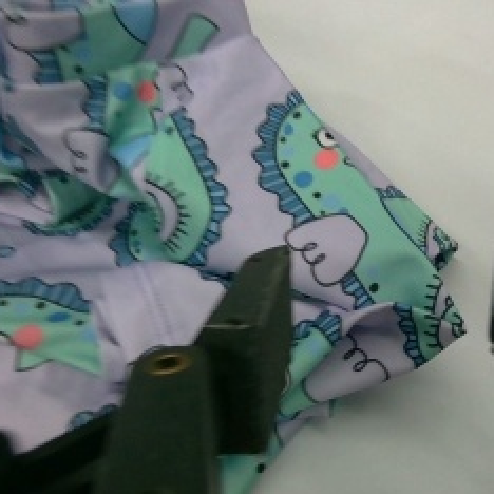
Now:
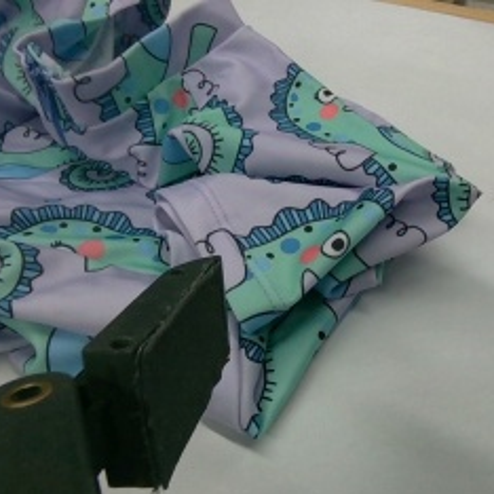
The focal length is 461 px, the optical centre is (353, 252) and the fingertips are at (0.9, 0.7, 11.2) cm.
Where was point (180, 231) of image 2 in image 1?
[116, 342]
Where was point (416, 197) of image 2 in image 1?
[378, 324]
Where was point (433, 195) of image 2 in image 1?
[400, 323]
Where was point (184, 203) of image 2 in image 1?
[123, 308]
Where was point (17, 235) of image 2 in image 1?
out of view
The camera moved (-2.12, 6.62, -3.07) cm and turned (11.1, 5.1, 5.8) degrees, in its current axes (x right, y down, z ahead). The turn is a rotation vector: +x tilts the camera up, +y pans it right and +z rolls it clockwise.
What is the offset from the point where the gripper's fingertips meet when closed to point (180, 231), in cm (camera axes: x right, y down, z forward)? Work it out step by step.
In image 1: (116, 342)
Lens distortion: small
Without the rotation = (116, 342) rotated by (-11.1, -5.1, -5.8) degrees = (60, 477)
Parallax in y = 477 − 231 = 246 px
Pixels from centre = 477 − 252 = 225 px
Depth = (focal length × move down − pixels from centre × move ahead) ÷ parallax = (461 × 6.62 − 225 × (-3.07)) ÷ 246 = (3051.82 − (-690.75)) ÷ 246 = 3742.57 ÷ 246 = 15.2 cm
Right of the camera = (x − centre x) × depth ÷ focal length = (180 − 353) × 15.2 ÷ 461 = -5.7 cm
Down from the camera = (y − centre y) × depth ÷ focal length = (231 − 252) × 15.2 ÷ 461 = -0.7 cm
Offset = (right, down, depth) − fingertips = (-5.7, -0.7, 15.2) − (0.9, 0.7, 11.2) = (-6.6, -1.4, 4.0) cm
Would the fingertips close on that exact spot? no
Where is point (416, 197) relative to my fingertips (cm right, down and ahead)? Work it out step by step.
In image 1: (378, 324)
Lens distortion: small
Without the rotation = (378, 324) rotated by (-11.1, -5.1, -5.8) degrees = (349, 418)
Parallax in y = 418 − 197 = 221 px
Pixels from centre = 418 − 252 = 166 px
Depth = (focal length × move down − pixels from centre × move ahead) ÷ parallax = (461 × 6.62 − 166 × (-3.07)) ÷ 221 = (3051.82 − (-509.62)) ÷ 221 = 3561.44 ÷ 221 = 16.1 cm
Right of the camera = (x − centre x) × depth ÷ focal length = (416 − 353) × 16.1 ÷ 461 = 2.2 cm
Down from the camera = (y − centre y) × depth ÷ focal length = (197 − 252) × 16.1 ÷ 461 = -1.9 cm
Offset = (right, down, depth) − fingertips = (2.2, -1.9, 16.1) − (0.9, 0.7, 11.2) = (1.3, -2.6, 4.9) cm
Would the fingertips close on that exact spot? no
